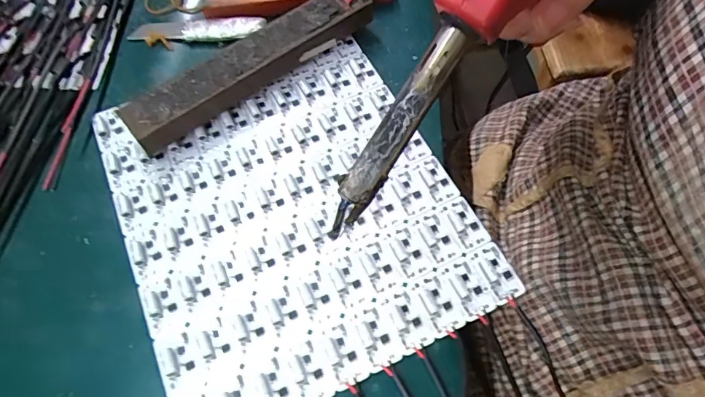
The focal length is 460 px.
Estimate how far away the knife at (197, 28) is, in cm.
36.2
